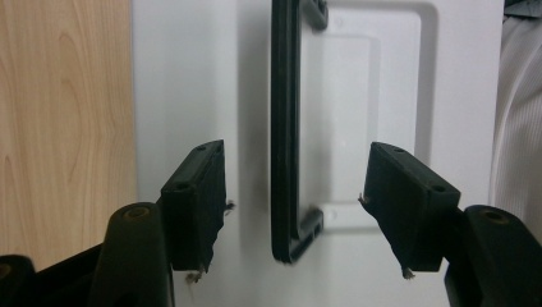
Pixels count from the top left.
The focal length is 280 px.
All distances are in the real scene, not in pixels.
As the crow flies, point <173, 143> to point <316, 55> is 8 cm.
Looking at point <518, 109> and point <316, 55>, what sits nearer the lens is point <316, 55>.
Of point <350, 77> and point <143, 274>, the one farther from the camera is point <350, 77>.
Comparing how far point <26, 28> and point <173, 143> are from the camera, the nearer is point <173, 143>.
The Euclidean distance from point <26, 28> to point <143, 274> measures 32 cm.
